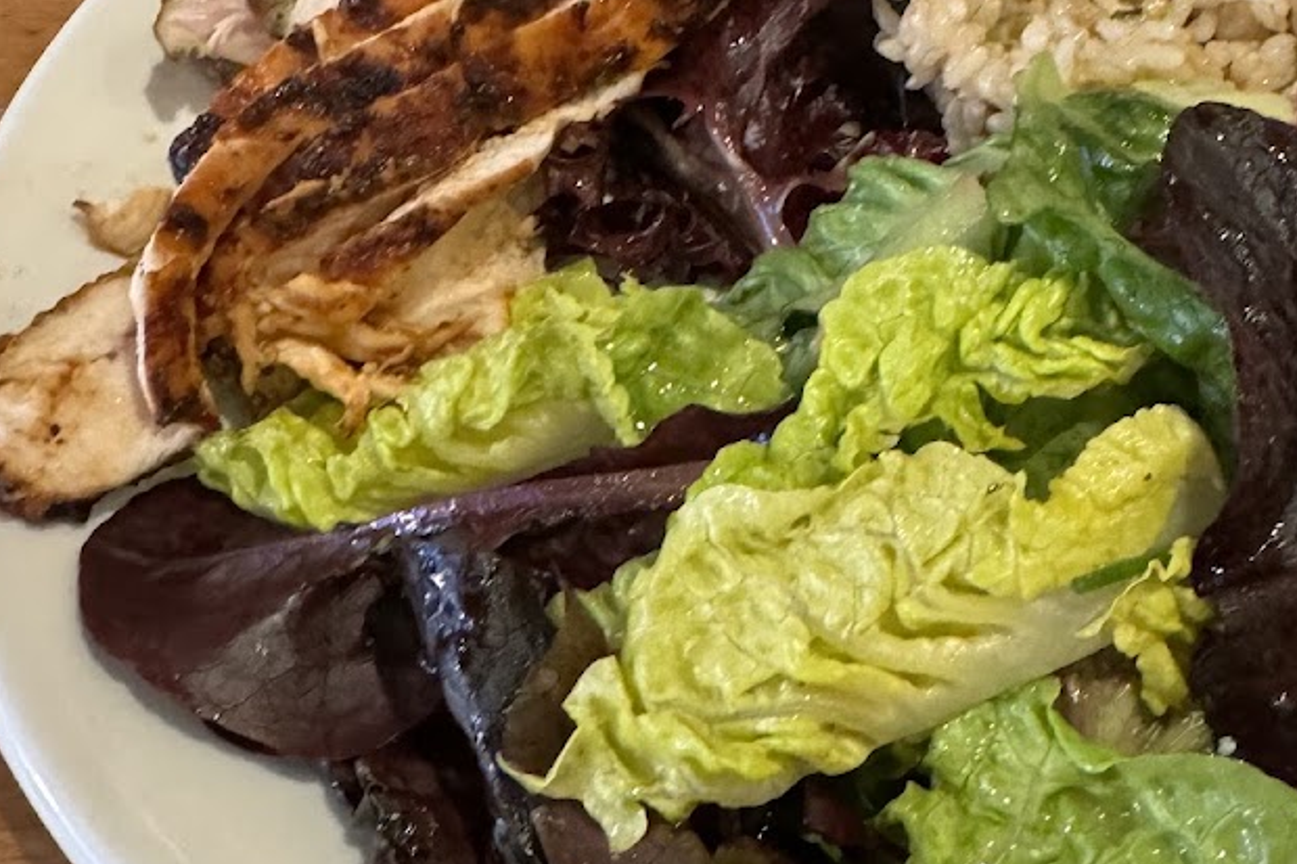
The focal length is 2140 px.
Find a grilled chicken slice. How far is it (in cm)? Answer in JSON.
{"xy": [423, 111], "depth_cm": 34.0}
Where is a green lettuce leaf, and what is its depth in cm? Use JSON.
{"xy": [858, 614], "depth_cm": 27.6}
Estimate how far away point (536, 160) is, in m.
0.351
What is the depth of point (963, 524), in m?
0.281
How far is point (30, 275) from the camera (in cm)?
34.3
